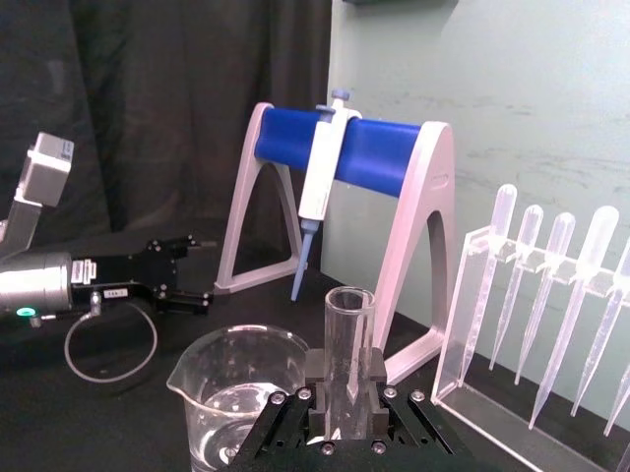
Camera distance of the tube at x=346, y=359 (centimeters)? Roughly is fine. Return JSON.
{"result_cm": 14}

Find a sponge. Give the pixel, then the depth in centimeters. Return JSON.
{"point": null, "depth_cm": null}

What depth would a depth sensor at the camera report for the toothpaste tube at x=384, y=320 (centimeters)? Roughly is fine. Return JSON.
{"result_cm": null}

